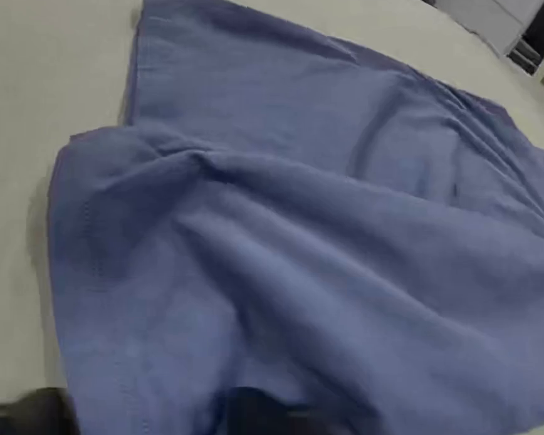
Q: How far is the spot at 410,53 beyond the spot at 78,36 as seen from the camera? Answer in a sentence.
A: Taking the spot at 78,36 as the reference, the spot at 410,53 is farther away by 0.212 m.
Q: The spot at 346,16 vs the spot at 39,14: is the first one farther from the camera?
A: Yes.
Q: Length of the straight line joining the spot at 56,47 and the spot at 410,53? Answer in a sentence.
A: Going straight from the spot at 56,47 to the spot at 410,53 covers 0.418 m.
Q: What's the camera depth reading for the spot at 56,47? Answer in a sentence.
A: As far as I can tell, the spot at 56,47 is 0.207 m from the camera.
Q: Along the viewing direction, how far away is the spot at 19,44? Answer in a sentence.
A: The z-distance from the camera to the spot at 19,44 is 0.198 m.
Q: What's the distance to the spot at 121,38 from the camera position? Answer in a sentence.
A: The range from the camera to the spot at 121,38 is 0.234 m.
